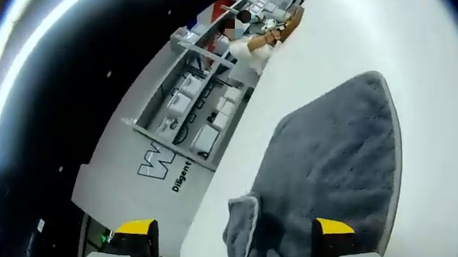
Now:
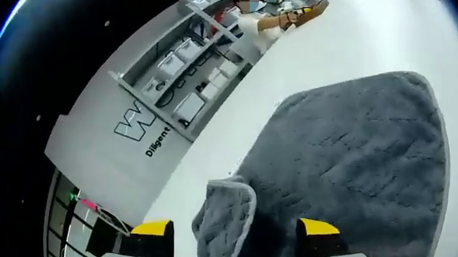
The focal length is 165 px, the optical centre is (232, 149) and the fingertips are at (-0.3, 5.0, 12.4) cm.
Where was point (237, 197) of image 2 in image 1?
[247, 206]
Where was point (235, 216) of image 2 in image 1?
[247, 218]
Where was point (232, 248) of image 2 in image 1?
[247, 239]
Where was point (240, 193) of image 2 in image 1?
[249, 203]
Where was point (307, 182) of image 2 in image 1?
[294, 187]
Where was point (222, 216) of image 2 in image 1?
[240, 220]
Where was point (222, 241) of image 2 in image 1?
[241, 237]
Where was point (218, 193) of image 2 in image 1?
[236, 207]
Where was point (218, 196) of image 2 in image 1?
[236, 208]
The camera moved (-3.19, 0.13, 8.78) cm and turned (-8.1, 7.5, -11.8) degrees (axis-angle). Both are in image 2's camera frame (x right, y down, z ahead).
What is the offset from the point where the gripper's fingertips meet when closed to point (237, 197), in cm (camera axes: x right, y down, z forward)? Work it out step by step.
Match in image 1: (247, 206)
Lens distortion: small
Corrected for the turn = (247, 206) rotated by (8.1, -7.5, 11.8) degrees = (216, 181)
Disparity in x = 216 - 237 = -21 px
Pixels from centre = 216 - 232 = -16 px
Depth = (focal length · move right - pixels from centre · move ahead) / disparity = (165 · (-3.19) - (-16) · 8.78) / (-21) = (-526.35 - (-140.48)) / (-21) = -385.87 / (-21) = 18.4 cm
Right of the camera ≈ 0.6 cm
Down from the camera ≈ 5.5 cm
Offset = (right, down, depth) - fingertips = (0.6, 5.5, 18.4) - (-0.3, 5.0, 12.4) = (0.9, 0.5, 6.0) cm
Would the fingertips close on that exact spot? no
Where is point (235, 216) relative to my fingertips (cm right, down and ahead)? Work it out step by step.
Match in image 1: (247, 218)
Lens distortion: too large to triangulate
Depth by eye ≈ 16.7 cm
Right of the camera ≈ 0.3 cm
Down from the camera ≈ 7.3 cm
Offset = (right, down, depth) - fingertips = (0.3, 7.3, 16.7) - (-0.3, 5.0, 12.4) = (0.6, 2.3, 4.3) cm
Would the fingertips close on that exact spot? no
